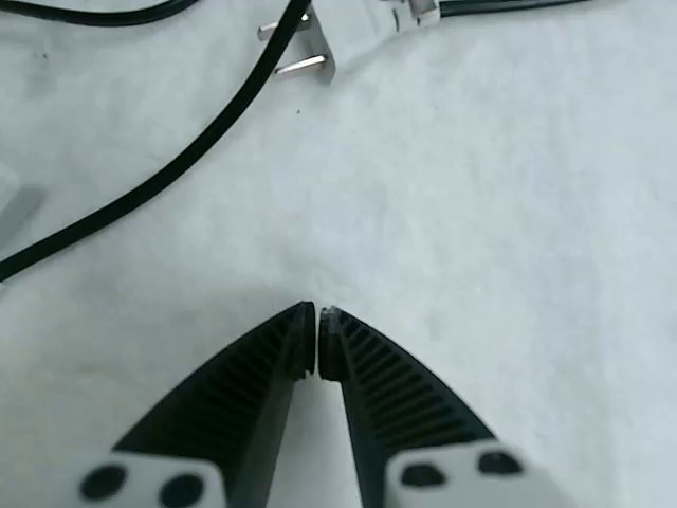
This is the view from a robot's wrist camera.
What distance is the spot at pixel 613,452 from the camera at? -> 13.0 cm
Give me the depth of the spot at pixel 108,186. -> 14.2 cm
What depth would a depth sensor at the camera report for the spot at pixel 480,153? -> 13.9 cm
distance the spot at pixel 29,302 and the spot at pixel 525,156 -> 15.0 cm
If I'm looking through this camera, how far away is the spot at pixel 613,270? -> 13.5 cm
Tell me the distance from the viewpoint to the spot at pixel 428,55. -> 14.2 cm
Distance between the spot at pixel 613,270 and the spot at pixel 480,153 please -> 4.9 cm
